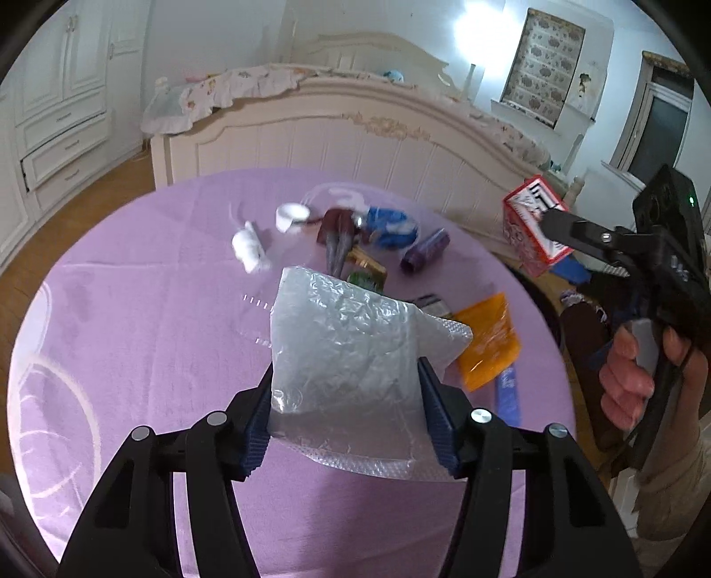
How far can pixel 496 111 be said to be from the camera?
2.07m

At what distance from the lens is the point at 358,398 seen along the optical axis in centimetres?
9.0

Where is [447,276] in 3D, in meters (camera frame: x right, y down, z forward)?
(0.104, -0.022, 0.277)

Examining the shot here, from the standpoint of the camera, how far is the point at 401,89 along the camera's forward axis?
2.356 feet

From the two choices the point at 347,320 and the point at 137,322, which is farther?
the point at 137,322

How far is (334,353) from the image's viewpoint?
0.09m

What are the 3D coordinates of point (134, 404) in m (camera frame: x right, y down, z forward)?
(-0.137, 0.069, 0.125)

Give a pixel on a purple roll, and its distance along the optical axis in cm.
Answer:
(425,258), 26.5 cm

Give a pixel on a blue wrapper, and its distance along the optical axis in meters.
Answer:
(393,225), 0.277 meters

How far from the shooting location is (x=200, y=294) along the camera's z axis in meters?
0.20

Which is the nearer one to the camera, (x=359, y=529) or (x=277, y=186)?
(x=359, y=529)

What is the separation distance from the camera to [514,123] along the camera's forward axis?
1.99 metres

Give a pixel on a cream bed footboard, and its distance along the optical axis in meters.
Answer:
[356,138], 0.872 meters

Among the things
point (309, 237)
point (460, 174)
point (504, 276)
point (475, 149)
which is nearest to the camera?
point (309, 237)

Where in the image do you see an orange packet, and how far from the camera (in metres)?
[489,343], 0.190 metres

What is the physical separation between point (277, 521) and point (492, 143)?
44.94 inches

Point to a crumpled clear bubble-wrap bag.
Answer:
[351,351]

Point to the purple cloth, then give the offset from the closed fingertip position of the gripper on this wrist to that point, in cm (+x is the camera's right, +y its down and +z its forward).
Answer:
[147,338], offset (-14.7, -0.5, 2.8)

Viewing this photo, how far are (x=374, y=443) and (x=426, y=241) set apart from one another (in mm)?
236

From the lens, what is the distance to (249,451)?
2.53 inches

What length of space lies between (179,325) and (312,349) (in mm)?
139

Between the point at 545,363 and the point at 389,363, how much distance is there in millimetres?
221

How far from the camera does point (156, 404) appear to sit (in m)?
0.13
